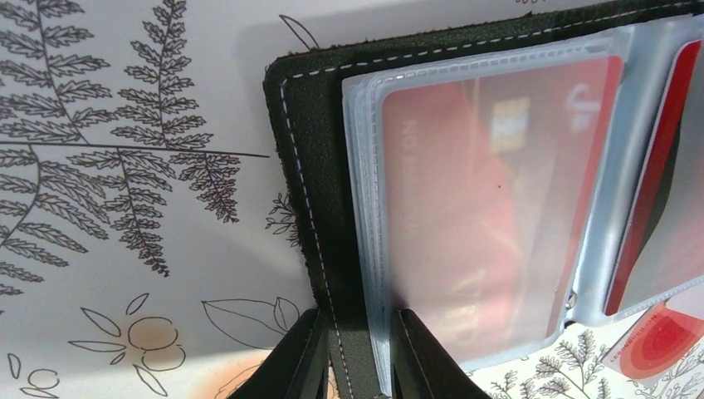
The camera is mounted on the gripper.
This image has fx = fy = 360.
Operator: If the gripper stays put, does the red credit card seen at (495, 137) need to shift left to align with it?
Robot: Yes.
Operator: Estimate from the photo: is the card holder seen at (314, 82) more than 13 cm from the gripper's fingertips in a straight line?
Robot: No.
